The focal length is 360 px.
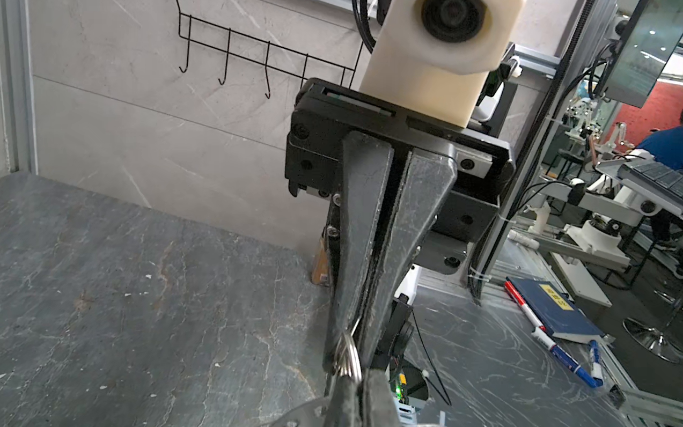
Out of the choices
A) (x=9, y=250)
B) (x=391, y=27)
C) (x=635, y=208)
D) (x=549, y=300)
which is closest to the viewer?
(x=391, y=27)

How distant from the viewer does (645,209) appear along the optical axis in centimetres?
64.1

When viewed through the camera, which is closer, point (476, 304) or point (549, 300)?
point (476, 304)

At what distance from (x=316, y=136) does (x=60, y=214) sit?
744mm

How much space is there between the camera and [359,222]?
0.420 ft

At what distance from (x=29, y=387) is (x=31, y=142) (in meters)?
0.584

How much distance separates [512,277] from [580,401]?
1.059 feet

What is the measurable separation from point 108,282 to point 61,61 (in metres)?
0.460

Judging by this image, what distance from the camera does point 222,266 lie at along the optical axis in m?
0.684

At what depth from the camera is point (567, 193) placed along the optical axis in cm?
70.0

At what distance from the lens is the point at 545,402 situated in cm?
59.0

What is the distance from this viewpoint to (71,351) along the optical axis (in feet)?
1.588

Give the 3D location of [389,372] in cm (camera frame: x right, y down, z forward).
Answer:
(7.8, 23.0, 57.3)

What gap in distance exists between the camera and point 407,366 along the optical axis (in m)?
0.588

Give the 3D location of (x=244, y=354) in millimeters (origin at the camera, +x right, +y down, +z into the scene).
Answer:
(-136, 187, 539)

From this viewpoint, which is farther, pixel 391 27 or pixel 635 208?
pixel 635 208

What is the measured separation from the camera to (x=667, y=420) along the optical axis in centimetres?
61.6

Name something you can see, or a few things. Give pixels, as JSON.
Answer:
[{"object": "keyring", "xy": [347, 357]}]
